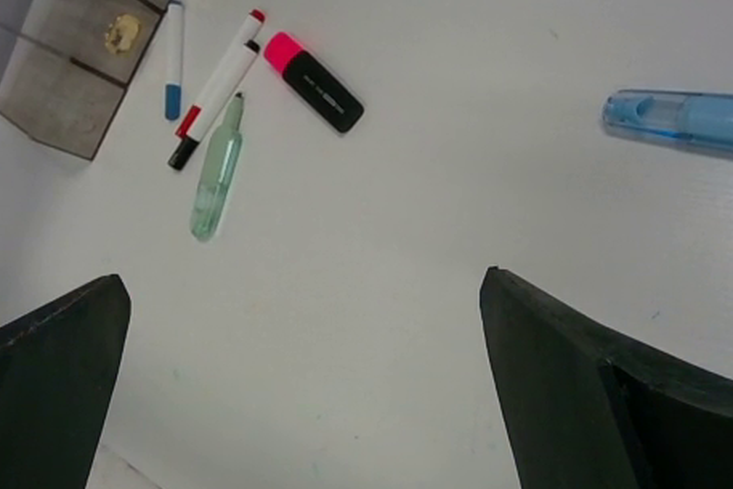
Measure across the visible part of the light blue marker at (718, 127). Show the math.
Physical size ≈ 2.5 cm
Edge pixels: (717, 149), (721, 95)
Size in pixels = √((721 - 717)² + (149 - 95)²) = 54 px
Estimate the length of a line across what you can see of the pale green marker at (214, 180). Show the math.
Physical size ≈ 11.7 cm
Edge pixels: (198, 238), (239, 93)
Size in pixels = √((239 - 198)² + (238 - 93)²) = 151 px
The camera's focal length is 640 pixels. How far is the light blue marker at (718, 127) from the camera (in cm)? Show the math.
Distance = focal length · physical size / size in pixels = 640 · 2.5 / 54 = 29.6 cm
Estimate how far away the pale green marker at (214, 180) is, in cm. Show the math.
Distance = focal length · physical size / size in pixels = 640 · 11.7 / 151 = 49.6 cm
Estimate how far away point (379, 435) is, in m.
0.358
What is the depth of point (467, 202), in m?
0.364
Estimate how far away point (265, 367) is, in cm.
41.7
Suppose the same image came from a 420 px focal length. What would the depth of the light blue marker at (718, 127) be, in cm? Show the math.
Distance = focal length · physical size / size in pixels = 420 · 2.5 / 54 = 19.4 cm
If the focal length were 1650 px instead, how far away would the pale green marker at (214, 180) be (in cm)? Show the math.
Distance = focal length · physical size / size in pixels = 1650 · 11.7 / 151 = 127.8 cm
